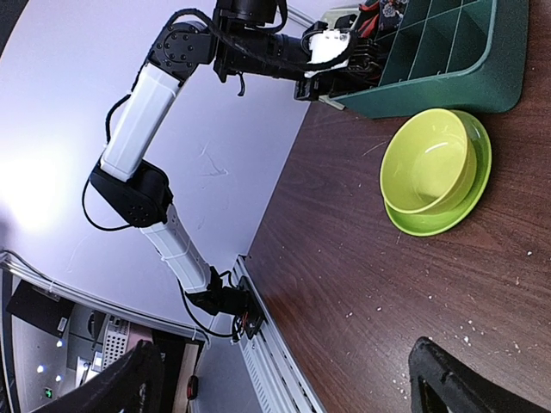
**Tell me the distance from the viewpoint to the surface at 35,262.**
~66.1 cm

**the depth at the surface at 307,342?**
~40.8 cm

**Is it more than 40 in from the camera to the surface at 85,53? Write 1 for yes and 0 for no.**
0

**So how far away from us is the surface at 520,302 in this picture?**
~16.8 cm

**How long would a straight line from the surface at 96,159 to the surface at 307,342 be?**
~68.1 cm

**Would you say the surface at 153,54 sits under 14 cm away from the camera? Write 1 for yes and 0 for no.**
0

